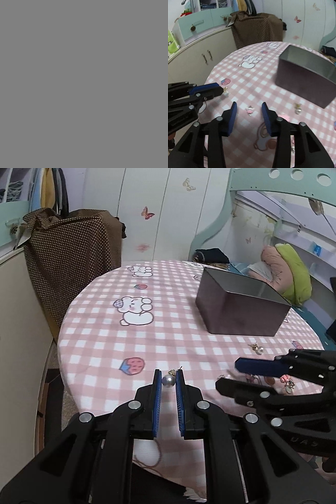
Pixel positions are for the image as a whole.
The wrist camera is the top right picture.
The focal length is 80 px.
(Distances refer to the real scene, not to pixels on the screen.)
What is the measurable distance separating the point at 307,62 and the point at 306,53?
0.05m

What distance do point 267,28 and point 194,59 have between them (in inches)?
28.34

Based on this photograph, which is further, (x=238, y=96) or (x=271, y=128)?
(x=238, y=96)

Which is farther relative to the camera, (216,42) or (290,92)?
(216,42)

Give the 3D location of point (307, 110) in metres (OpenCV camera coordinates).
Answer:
(0.111, 0.052, 0.125)

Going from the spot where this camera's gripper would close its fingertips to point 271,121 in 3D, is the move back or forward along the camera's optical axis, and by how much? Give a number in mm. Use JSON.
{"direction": "back", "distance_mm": 51}

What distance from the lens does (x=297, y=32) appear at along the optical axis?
101.1 cm

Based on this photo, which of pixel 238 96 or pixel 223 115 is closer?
pixel 223 115

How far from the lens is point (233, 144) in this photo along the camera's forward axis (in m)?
0.10

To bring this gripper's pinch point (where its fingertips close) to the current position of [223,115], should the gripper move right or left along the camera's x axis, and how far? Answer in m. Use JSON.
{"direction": "left", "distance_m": 0.031}

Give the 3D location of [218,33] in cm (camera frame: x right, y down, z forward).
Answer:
(-33.5, -51.8, 65.1)

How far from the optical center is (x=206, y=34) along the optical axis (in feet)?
2.02

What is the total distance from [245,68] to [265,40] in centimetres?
63.5

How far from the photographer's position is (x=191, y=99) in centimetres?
8.2

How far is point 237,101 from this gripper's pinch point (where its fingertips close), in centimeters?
3.6

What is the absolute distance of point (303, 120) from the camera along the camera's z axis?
0.11 meters

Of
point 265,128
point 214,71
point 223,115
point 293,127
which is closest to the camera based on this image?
point 293,127

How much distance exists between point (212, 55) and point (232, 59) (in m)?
0.56

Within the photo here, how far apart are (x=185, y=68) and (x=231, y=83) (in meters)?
0.57

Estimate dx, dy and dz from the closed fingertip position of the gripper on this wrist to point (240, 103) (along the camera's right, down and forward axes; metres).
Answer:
(-0.017, 0.001, 0.022)

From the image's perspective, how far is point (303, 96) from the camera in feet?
0.46

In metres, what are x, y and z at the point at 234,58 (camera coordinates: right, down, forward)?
(-0.061, -0.090, 0.272)

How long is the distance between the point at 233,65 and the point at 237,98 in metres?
0.12

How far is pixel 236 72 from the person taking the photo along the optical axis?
21.5 cm

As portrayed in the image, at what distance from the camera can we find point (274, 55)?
26.9 cm

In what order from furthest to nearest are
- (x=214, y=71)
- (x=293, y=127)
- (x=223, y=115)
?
(x=214, y=71) → (x=223, y=115) → (x=293, y=127)

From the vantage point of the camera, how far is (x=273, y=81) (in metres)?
0.18
